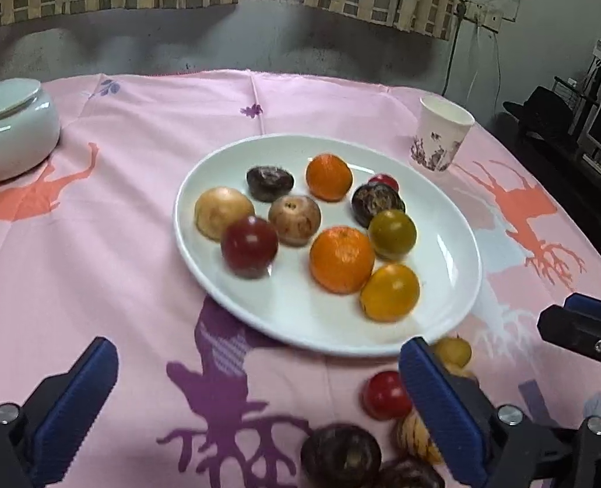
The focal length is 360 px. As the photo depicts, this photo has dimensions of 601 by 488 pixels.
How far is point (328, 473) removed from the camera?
0.15 meters

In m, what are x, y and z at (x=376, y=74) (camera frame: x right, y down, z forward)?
(0.258, -0.538, 1.047)

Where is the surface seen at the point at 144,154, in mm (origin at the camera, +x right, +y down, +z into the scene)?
(-161, -94, 342)

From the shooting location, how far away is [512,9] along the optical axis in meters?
0.94

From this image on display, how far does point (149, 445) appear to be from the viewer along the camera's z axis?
160mm

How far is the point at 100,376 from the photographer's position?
91mm

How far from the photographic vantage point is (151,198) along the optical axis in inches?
11.70

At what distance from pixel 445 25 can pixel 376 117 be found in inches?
25.39

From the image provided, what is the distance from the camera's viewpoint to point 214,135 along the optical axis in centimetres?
39.0

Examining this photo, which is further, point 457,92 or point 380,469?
point 457,92

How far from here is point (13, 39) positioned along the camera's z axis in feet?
2.07

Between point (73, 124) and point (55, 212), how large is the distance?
17.5 cm

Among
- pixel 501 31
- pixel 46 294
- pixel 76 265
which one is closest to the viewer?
pixel 46 294

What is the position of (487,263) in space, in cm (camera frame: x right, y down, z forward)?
(18.5, 2.0, 31.9)

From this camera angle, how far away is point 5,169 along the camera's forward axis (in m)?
0.27

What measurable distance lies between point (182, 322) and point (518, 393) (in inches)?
10.04

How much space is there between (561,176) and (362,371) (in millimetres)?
1163

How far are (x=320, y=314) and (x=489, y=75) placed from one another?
1.31 m

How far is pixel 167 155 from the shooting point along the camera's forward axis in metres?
0.35

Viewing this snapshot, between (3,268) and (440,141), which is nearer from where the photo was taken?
(3,268)

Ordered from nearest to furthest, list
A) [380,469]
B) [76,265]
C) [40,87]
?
[380,469] → [76,265] → [40,87]

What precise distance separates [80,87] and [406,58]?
968 mm

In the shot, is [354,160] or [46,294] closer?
[46,294]
